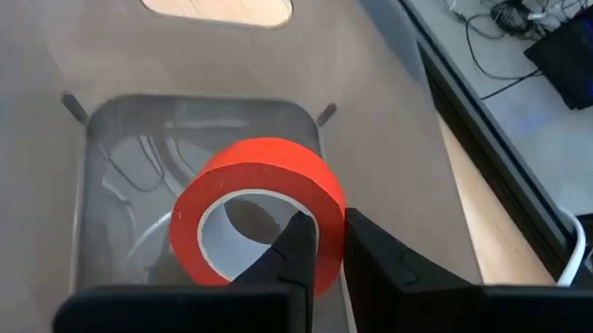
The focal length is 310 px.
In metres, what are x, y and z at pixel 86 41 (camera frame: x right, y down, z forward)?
(-0.113, -0.067, 0.164)

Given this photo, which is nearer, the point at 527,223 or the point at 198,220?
the point at 198,220

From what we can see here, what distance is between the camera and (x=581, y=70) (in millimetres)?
1624

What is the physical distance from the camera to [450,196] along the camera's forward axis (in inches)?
8.10

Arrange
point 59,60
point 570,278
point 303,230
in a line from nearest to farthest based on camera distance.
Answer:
point 303,230 < point 59,60 < point 570,278

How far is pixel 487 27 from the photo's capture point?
70.40 inches

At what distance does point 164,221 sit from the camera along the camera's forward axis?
0.146 meters

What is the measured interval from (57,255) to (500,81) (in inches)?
78.89

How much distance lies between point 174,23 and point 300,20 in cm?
8.5

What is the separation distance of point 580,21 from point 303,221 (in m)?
2.207

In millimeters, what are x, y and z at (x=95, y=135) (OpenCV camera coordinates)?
(-99, -15, 150)

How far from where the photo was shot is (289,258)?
6.8 cm

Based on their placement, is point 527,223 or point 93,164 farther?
point 527,223

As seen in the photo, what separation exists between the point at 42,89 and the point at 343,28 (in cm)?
18.8

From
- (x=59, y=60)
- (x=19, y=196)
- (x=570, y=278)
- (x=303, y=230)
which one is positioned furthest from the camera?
(x=570, y=278)

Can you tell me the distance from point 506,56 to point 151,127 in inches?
83.51

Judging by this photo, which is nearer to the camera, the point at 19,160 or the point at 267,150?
the point at 267,150

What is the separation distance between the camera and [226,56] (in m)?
0.188

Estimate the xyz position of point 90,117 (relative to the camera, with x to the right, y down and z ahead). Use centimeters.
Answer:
(-10.3, -2.5, 15.2)

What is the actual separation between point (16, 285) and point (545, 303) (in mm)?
169

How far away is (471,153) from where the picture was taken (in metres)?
0.217

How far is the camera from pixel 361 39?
22.9cm

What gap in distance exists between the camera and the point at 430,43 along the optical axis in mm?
216
